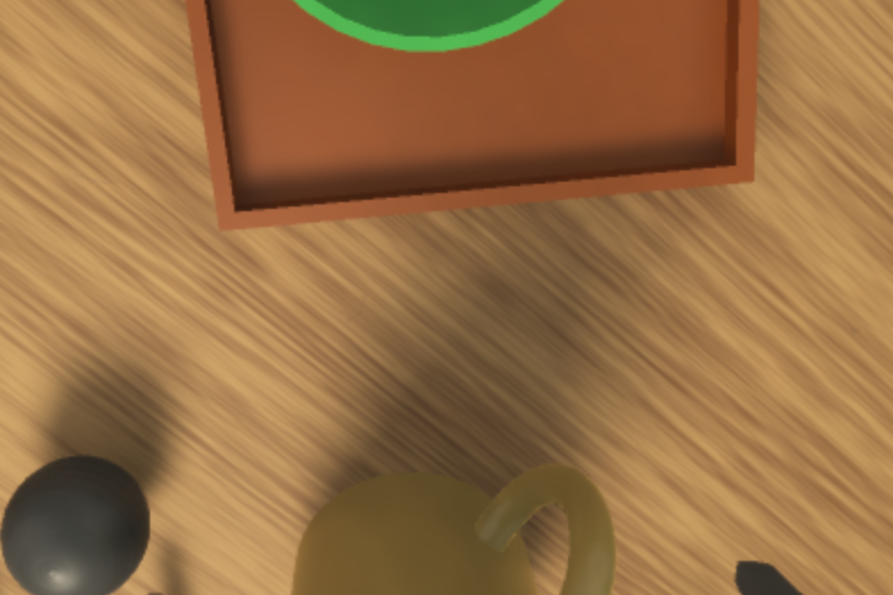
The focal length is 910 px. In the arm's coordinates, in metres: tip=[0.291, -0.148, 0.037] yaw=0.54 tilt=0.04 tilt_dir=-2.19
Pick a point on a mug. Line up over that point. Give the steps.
Mug: at (446, 575)
Where the gripper would land: (354, 270)
Offset right in the image ≈ 0.024 m
Offset up in the image ≈ -0.062 m
Image right, in the arm's axes = (cos(yaw), sin(yaw)) = (cos(0.54), sin(0.54)) = (0.858, 0.514)
Image up, in the arm's axes = (-sin(yaw), cos(yaw)) = (-0.514, 0.858)
Move = offset right * image right + offset up * image up = 0.024 * (0.858, 0.514) + (-0.062) * (-0.514, 0.858) = (0.052, -0.041) m
New position = tip + move = (0.291, -0.148) + (0.052, -0.041) = (0.343, -0.189) m
Distance to move = sqrt(0.052^2 + (-0.041)^2) = 0.066 m
Lined up to begin with (within 0.02 m)? 0.066 >= 0.02, so no
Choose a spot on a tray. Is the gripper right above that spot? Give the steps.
Tray: at (496, 107)
Where the gripper would land: (354, 270)
Offset right in the image ≈ 0.035 m
Offset up in the image ≈ 0.045 m
Image right, in the arm's axes = (cos(yaw), sin(yaw)) = (cos(0.54), sin(0.54)) = (0.858, 0.514)
Image up, in the arm's axes = (-sin(yaw), cos(yaw)) = (-0.514, 0.858)
Move = offset right * image right + offset up * image up = 0.035 * (0.858, 0.514) + 0.045 * (-0.514, 0.858) = (0.007, 0.057) m
New position = tip + move = (0.291, -0.148) + (0.007, 0.057) = (0.298, -0.091) m
Distance to move = sqrt(0.007^2 + 0.057^2) = 0.057 m
Lined up (within 0.02 m)? 0.057 >= 0.02, so no
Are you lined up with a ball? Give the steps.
Ball: at (76, 530)
Where the gripper would land: (354, 270)
Offset right in the image ≈ -0.070 m
Offset up in the image ≈ -0.059 m
Image right, in the arm's axes = (cos(yaw), sin(yaw)) = (cos(0.54), sin(0.54)) = (0.858, 0.514)
Image up, in the arm's axes = (-sin(yaw), cos(yaw)) = (-0.514, 0.858)
Move = offset right * image right + offset up * image up = -0.070 * (0.858, 0.514) + (-0.059) * (-0.514, 0.858) = (-0.030, -0.087) m
New position = tip + move = (0.291, -0.148) + (-0.030, -0.087) = (0.261, -0.235) m
Distance to move = sqrt((-0.030)^2 + (-0.087)^2) = 0.092 m
Lined up (within 0.02 m)? 0.092 >= 0.02, so no
